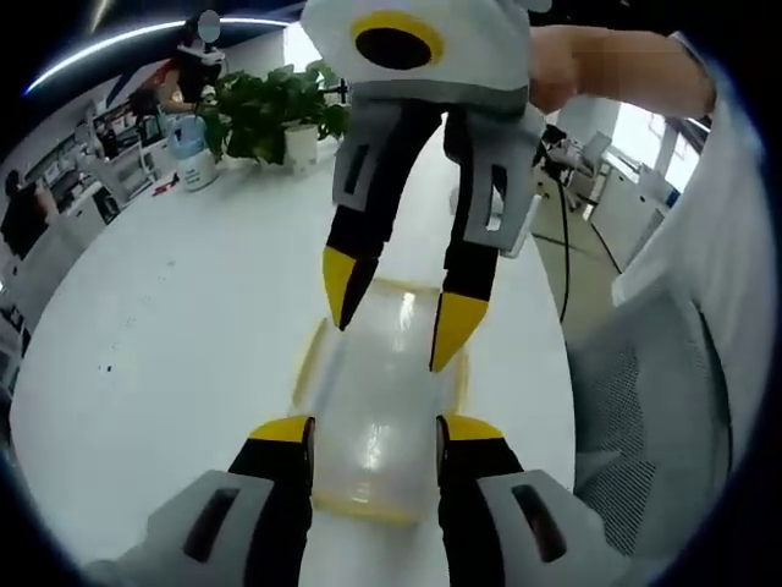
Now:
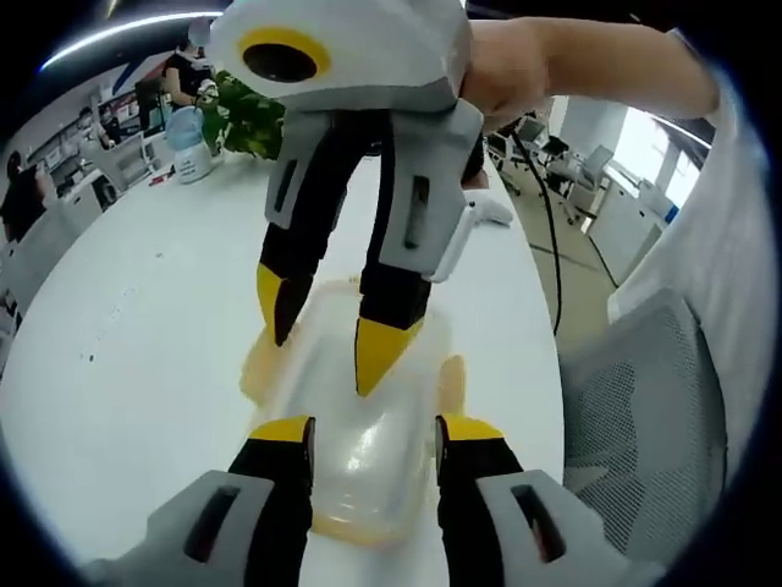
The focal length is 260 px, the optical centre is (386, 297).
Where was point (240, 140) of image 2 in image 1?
[243, 146]
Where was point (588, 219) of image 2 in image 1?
[589, 206]
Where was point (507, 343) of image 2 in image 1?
[516, 332]
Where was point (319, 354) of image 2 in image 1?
[339, 350]
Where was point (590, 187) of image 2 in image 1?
[590, 174]
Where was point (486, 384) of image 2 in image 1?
[498, 372]
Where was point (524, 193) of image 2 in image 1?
hidden
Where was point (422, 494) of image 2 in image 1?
hidden
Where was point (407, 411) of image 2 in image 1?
[425, 400]
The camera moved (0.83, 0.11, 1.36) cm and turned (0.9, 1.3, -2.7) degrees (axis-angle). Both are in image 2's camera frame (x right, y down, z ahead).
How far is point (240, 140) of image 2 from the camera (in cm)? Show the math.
In image 1: (243, 146)
Lens distortion: too large to triangulate
Depth ~ 44.8 cm
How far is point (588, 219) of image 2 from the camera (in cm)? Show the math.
In image 1: (589, 206)
Lens distortion: too large to triangulate
Depth ~ 246.4 cm
